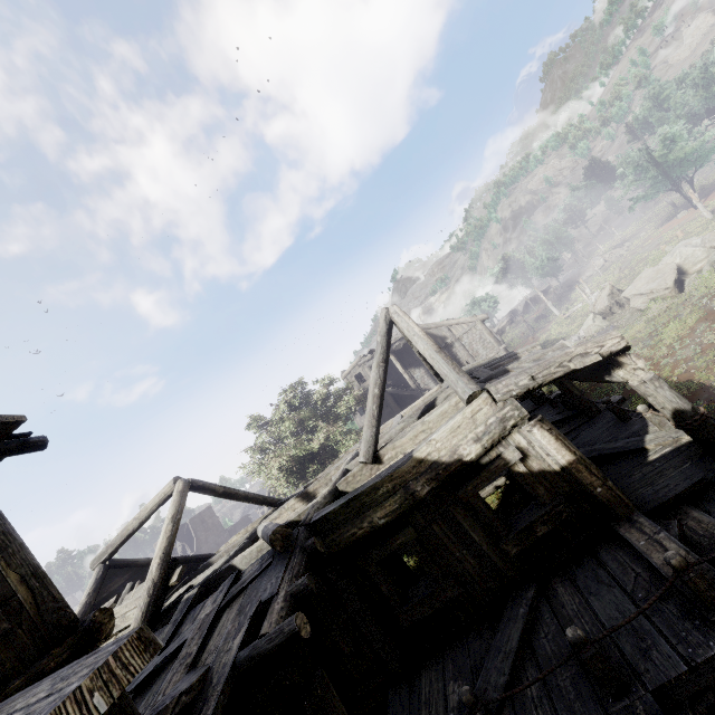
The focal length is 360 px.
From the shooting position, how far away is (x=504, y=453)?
6398 mm

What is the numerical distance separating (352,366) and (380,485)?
2322 cm

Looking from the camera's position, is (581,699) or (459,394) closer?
(581,699)

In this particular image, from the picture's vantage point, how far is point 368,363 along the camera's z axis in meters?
29.6

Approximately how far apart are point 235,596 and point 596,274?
64.3 metres

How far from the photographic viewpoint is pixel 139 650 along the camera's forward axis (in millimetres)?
1426

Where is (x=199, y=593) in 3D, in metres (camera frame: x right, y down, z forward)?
(-3.50, 5.23, 7.92)

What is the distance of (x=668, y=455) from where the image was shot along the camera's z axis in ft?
22.8

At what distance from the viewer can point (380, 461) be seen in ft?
30.8

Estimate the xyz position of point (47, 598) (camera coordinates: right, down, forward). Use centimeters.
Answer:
(-332, 258, 383)

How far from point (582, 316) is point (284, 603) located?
40378mm

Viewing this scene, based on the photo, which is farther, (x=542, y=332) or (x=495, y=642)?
(x=542, y=332)

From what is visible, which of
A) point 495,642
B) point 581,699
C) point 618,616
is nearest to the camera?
point 581,699

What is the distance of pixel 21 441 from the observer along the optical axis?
199 inches

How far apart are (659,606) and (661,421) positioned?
14.1 feet

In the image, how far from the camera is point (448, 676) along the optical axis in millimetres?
5816

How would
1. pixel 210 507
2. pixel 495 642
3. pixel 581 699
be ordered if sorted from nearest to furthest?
pixel 581 699 < pixel 495 642 < pixel 210 507

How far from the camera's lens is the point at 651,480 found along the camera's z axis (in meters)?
6.62

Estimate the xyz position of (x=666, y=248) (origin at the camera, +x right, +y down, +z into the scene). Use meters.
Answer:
(27.79, -9.80, 32.16)

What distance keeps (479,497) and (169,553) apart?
865 cm

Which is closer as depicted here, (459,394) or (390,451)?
(459,394)

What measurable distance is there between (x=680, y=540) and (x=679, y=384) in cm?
912

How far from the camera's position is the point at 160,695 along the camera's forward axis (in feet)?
16.8
